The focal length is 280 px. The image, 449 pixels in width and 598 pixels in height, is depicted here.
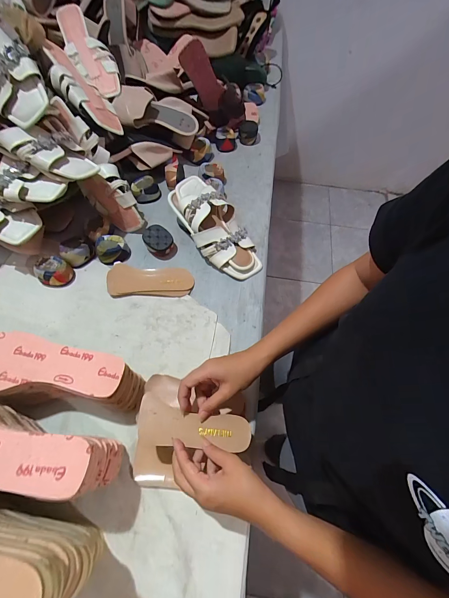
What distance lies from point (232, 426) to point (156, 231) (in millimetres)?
392

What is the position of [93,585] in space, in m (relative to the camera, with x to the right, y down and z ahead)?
(-0.162, 0.355, 0.349)

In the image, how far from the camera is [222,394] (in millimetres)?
374

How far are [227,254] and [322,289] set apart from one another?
21.5 cm

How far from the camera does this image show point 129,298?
53.3 centimetres

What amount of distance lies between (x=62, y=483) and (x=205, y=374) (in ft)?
0.615

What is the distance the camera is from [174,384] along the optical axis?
45.7 centimetres

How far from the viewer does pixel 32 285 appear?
1.761ft

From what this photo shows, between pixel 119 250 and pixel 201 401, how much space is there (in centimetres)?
34.1

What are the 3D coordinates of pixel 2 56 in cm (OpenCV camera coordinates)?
(-31.5, -34.5, 39.9)

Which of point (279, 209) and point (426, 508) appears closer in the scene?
point (426, 508)

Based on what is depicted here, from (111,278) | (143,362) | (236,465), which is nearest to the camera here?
(236,465)

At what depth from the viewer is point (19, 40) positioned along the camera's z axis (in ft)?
1.606

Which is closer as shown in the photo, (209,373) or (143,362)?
(209,373)

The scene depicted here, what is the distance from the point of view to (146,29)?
0.687 metres

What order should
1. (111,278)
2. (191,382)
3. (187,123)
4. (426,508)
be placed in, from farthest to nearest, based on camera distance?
1. (187,123)
2. (111,278)
3. (191,382)
4. (426,508)

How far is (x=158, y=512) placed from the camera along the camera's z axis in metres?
0.388

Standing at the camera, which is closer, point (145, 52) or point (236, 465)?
point (236, 465)

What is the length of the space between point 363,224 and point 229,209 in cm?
132.0

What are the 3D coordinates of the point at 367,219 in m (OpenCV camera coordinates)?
(0.823, -0.459, 1.619)

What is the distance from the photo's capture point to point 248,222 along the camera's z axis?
24.78 inches

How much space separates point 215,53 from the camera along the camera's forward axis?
2.252 ft

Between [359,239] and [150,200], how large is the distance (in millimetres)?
1329
